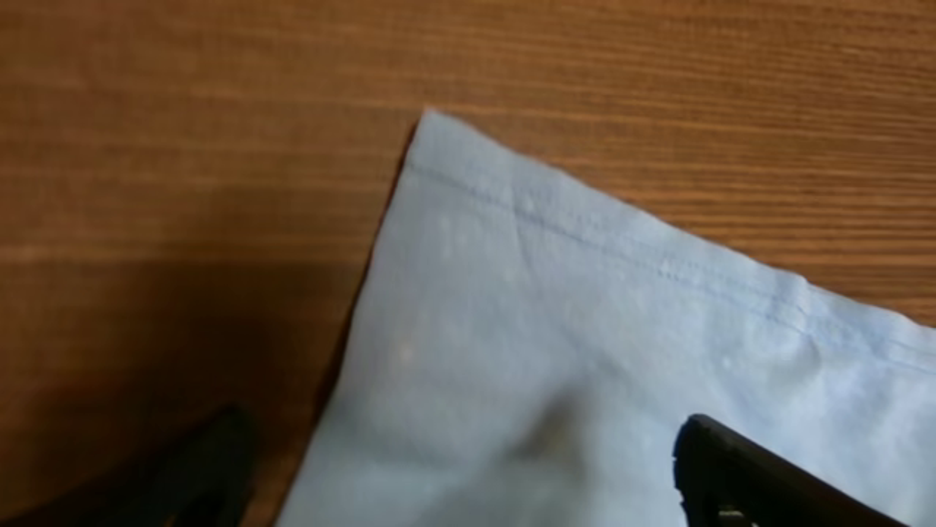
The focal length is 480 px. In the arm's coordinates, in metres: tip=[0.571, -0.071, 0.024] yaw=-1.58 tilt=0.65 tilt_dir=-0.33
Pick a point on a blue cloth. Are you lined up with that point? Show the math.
Blue cloth: at (563, 324)
Going straight down, the gripper lands at: (438, 410)
Offset right in the image: about 0.036 m
Offset up in the image: about 0.023 m
Image right, in the arm's axes = (cos(yaw), sin(yaw)) = (cos(-1.58), sin(-1.58)) = (-0.009, -1.000)
Image up, in the arm's axes = (-sin(yaw), cos(yaw)) = (1.000, -0.009)
Move = offset right * image right + offset up * image up = 0.036 * (-0.009, -1.000) + 0.023 * (1.000, -0.009) = (0.023, -0.036) m
Goal = tip + move = (0.571, -0.071) + (0.023, -0.036) = (0.594, -0.107) m
Length of the move = sqrt(0.023^2 + (-0.036)^2) = 0.043 m
Lined up (within 0.02 m)? 0.043 >= 0.02, so no
